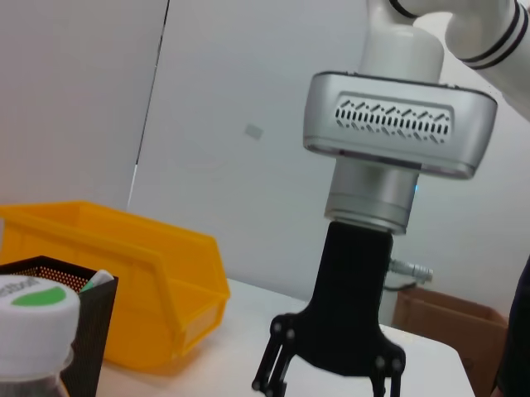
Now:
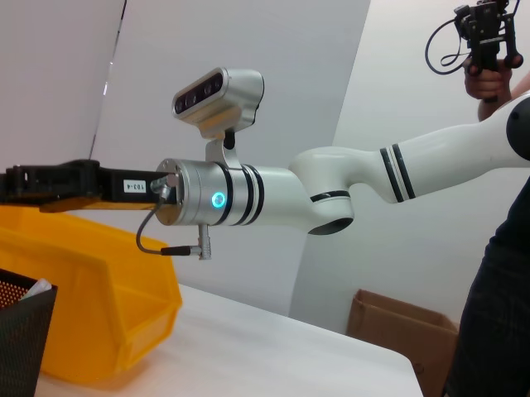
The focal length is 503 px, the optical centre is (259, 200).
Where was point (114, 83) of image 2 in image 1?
[159, 86]
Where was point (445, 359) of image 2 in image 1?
[496, 353]
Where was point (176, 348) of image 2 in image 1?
[226, 338]
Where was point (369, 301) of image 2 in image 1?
[415, 295]
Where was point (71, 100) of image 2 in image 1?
[120, 104]
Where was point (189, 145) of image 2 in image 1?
[231, 143]
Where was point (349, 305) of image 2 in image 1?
[394, 299]
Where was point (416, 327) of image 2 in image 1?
[465, 321]
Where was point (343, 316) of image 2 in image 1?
[388, 310]
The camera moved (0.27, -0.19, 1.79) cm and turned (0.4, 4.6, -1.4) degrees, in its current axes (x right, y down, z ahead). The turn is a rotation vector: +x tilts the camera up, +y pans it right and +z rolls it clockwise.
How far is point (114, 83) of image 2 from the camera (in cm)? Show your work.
Same point in image 1: (159, 86)
Lens distortion: small
Corrected for the turn = (159, 86) rotated by (-0.4, -4.6, 1.4) degrees = (119, 85)
Parallax in x = 119 - 114 = 5 px, too small to triangulate
Estimated depth ≈ 86.3 cm
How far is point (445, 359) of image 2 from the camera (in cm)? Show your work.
Same point in image 1: (496, 353)
Lens distortion: small
Corrected for the turn = (496, 353) rotated by (-0.4, -4.6, 1.4) degrees = (445, 357)
Parallax in y = 357 - 359 = -2 px, too small to triangulate
Estimated depth ≈ 230.1 cm
